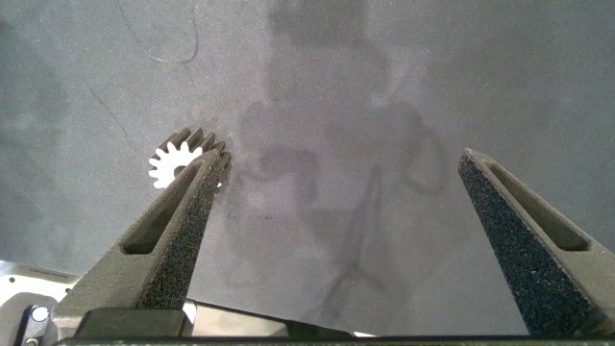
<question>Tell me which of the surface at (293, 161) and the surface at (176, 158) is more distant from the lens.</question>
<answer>The surface at (293, 161)</answer>
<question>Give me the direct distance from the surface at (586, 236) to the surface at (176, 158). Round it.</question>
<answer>21 cm</answer>
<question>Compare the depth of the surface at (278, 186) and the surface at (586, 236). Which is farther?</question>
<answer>The surface at (278, 186)</answer>
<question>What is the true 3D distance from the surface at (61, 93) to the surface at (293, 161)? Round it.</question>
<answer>17 cm</answer>
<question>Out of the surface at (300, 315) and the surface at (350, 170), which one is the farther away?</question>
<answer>The surface at (300, 315)</answer>
